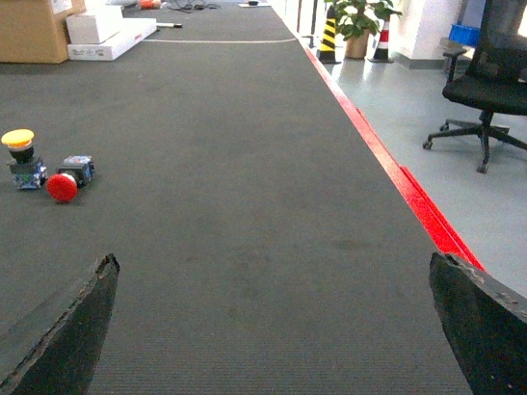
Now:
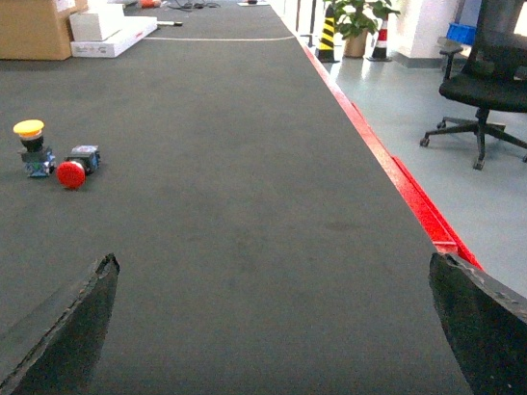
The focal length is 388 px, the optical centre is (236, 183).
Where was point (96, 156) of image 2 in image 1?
[90, 167]
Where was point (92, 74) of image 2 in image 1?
[89, 78]
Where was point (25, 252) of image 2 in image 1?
[11, 274]
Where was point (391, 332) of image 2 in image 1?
[405, 367]
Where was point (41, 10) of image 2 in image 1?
[37, 12]
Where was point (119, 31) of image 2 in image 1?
[118, 33]
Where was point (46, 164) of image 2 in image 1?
[37, 176]
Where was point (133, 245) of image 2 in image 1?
[127, 265]
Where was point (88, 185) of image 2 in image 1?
[80, 198]
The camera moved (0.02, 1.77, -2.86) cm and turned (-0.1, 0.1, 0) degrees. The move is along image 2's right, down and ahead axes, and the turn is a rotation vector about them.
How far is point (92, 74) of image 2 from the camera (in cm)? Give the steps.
In image 1: (89, 78)
Lens distortion: small
With the camera's turn undone = (89, 78) rotated by (0.1, -0.1, 0) degrees = (88, 77)
Disparity in x = 88 - 92 = -4 px, too small to triangulate
Depth by eye: about 106.4 cm
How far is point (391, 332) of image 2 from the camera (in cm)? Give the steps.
In image 1: (405, 367)
Lens distortion: small
With the camera's turn undone = (405, 367) rotated by (0.1, -0.1, 0) degrees = (404, 366)
Disparity in y = 366 - 332 = 34 px
Pixels from centre = 366 - 183 = 183 px
Depth = (focal length * move down - pixels from centre * move ahead) / disparity = (388 * 1.77 - 183 * (-2.86)) / 34 = (686.76 - (-523.38)) / 34 = 1210.14 / 34 = 35.6 cm
